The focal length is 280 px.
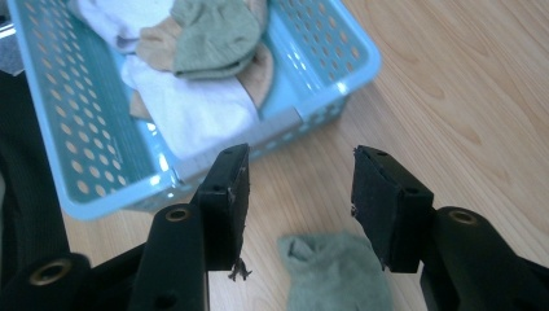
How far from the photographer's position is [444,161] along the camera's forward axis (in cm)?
23.7

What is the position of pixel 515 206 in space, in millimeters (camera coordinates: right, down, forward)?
(194, 40, 223)

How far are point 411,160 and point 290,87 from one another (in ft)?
0.407

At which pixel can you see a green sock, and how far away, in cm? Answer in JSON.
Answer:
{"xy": [214, 33], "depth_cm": 24.3}

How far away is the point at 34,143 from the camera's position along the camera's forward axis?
27.9 cm

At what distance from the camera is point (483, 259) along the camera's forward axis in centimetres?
5.6

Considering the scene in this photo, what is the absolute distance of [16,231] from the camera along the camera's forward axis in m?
0.257

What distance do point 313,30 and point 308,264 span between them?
182mm

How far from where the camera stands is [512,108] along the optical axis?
0.248 meters

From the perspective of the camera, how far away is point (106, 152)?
0.224 metres

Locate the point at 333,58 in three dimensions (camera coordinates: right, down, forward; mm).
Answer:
(48, -78, 224)

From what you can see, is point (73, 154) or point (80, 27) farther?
point (80, 27)

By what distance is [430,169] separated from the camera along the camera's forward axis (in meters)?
0.235

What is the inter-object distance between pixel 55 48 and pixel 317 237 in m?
0.259

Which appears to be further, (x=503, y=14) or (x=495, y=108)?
(x=503, y=14)

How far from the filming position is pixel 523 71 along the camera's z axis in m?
0.258

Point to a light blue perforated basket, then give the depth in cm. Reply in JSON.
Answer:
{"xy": [64, 130], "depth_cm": 18.7}

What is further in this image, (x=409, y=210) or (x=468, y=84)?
(x=468, y=84)

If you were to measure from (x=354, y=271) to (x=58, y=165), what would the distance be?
0.200 meters
